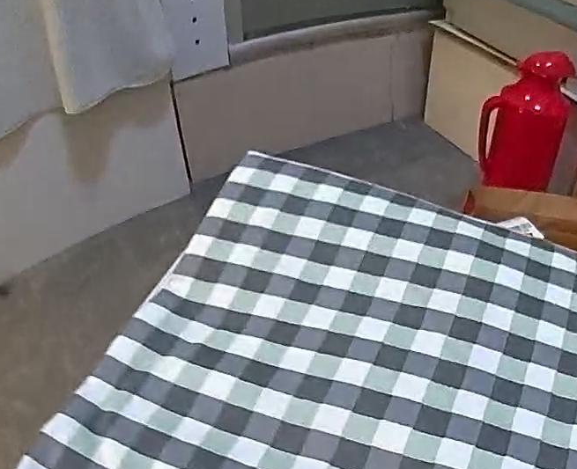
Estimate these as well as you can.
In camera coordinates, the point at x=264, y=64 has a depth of 1.107 m.
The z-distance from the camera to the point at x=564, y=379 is 0.162 m.
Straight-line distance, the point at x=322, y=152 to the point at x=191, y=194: 0.306 m.
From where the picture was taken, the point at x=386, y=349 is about 0.179 m away.
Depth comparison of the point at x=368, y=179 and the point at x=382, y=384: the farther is the point at x=368, y=179.
